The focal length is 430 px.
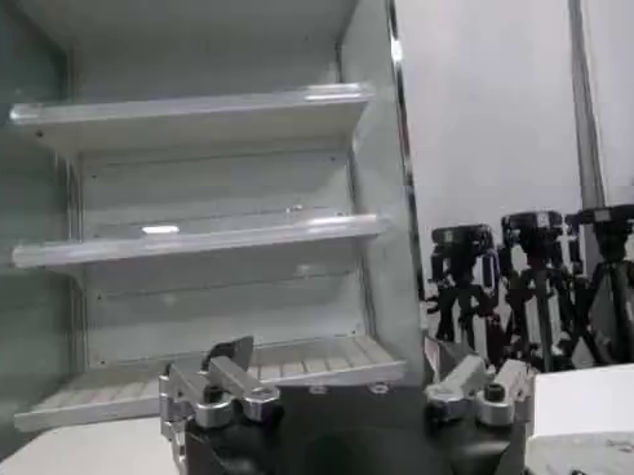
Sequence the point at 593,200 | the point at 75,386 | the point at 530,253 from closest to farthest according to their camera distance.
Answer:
the point at 75,386 < the point at 530,253 < the point at 593,200

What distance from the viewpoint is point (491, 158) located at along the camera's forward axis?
5.880ft

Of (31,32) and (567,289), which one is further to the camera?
(567,289)

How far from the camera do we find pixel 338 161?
1487 millimetres

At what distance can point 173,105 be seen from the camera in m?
1.101

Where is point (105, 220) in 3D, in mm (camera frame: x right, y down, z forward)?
(-681, -56, 1364)

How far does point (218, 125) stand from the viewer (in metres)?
1.226

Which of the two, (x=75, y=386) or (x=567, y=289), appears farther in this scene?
(x=567, y=289)

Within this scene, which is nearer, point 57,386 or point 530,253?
point 57,386

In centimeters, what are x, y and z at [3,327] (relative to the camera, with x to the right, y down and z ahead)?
(-71.0, 20.3, 95.0)

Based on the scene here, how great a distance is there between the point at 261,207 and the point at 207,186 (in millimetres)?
191

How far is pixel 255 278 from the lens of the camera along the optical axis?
4.567ft

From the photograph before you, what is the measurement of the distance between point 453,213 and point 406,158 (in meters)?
0.840

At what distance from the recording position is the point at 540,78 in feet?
6.055

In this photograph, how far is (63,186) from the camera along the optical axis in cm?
132.0

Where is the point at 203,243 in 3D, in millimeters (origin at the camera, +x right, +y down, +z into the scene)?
(-272, 14, 1018)

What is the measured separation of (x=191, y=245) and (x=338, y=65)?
2.875 feet

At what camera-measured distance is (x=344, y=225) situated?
1085mm

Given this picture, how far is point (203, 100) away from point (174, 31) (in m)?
0.406

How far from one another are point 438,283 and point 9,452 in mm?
1183

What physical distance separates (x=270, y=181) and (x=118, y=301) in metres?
0.621

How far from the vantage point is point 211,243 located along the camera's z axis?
3.350ft

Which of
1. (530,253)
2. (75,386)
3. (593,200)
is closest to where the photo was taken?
(75,386)
